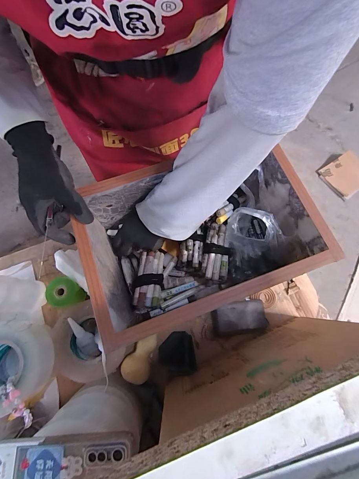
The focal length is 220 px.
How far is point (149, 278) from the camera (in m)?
0.41
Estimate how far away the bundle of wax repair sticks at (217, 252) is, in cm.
42.8
